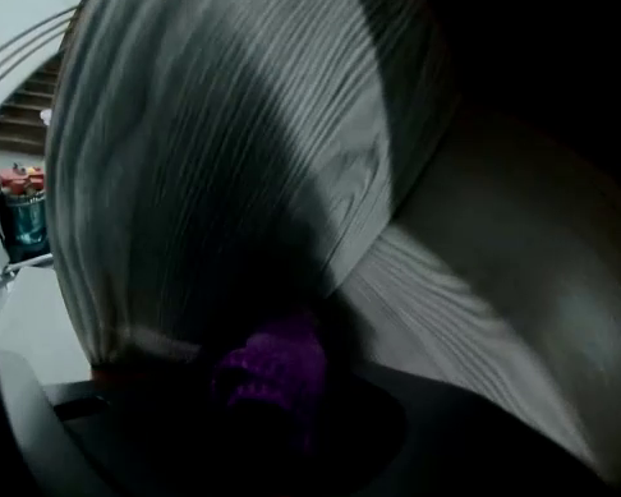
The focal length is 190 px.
* **closest between the spot at pixel (391, 162) and the spot at pixel (340, 270):** the spot at pixel (391, 162)
* **closest between the spot at pixel (349, 147) and the spot at pixel (431, 357):** the spot at pixel (349, 147)
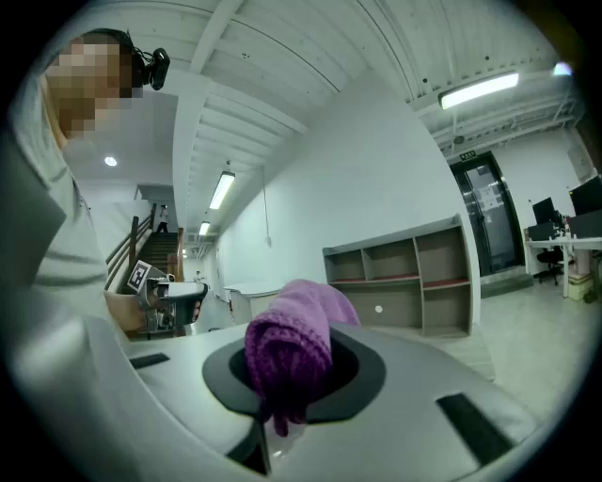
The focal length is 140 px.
* **closest between the spot at pixel (323, 210) and the spot at pixel (272, 280):** the spot at pixel (323, 210)
* **closest between the spot at pixel (354, 239) and the spot at pixel (256, 231):** the spot at pixel (354, 239)
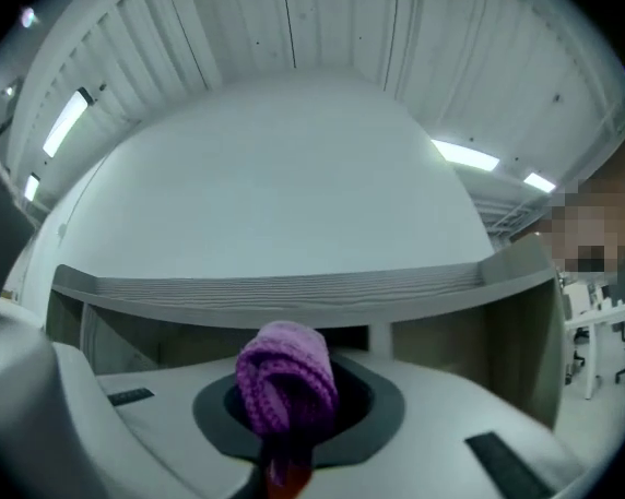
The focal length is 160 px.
* **closest between the spot at pixel (256, 111) and the spot at pixel (423, 249):** the spot at pixel (423, 249)
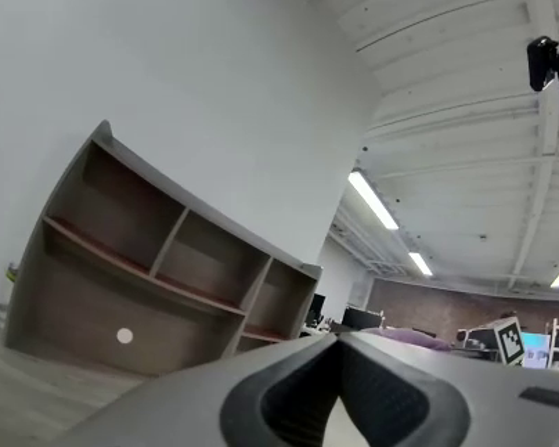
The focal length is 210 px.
* **closest between the spot at pixel (285, 199) and the spot at pixel (372, 151):** the spot at pixel (285, 199)
